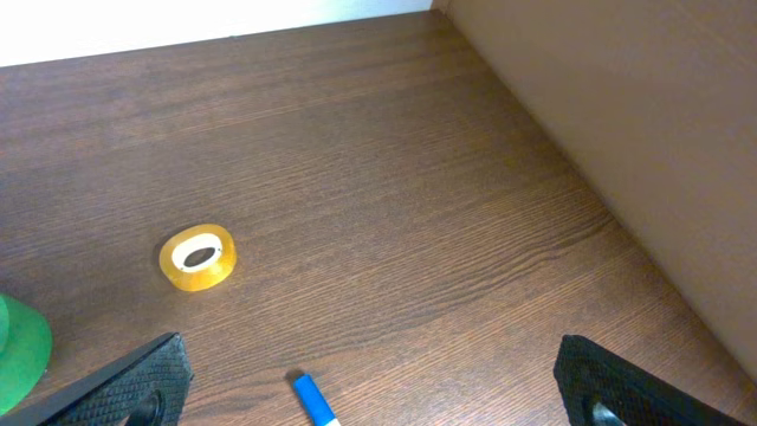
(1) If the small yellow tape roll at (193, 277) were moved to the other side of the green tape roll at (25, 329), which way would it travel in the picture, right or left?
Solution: Left
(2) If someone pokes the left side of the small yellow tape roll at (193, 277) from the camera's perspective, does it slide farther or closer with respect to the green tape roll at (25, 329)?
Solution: Farther
